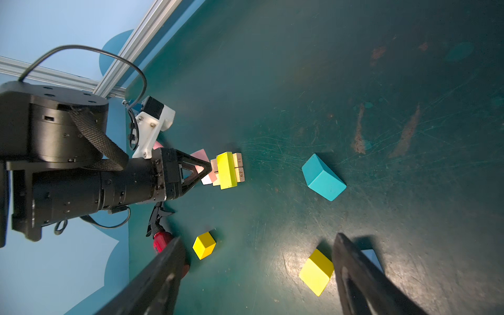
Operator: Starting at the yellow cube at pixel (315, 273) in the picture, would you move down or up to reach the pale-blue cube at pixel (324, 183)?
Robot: up
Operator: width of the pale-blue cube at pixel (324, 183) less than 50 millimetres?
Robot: yes
